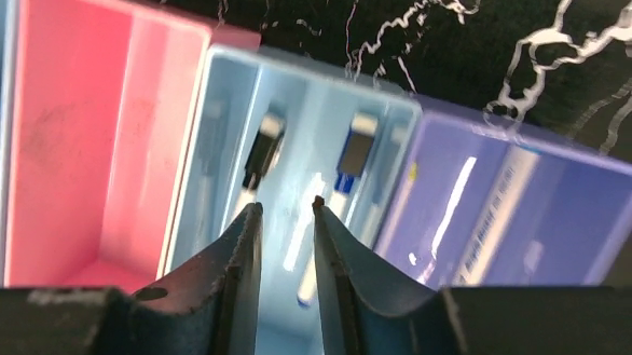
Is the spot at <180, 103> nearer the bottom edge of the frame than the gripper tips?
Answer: no
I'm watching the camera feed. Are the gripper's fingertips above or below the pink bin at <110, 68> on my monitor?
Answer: below
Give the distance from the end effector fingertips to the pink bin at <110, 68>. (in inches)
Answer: 5.1
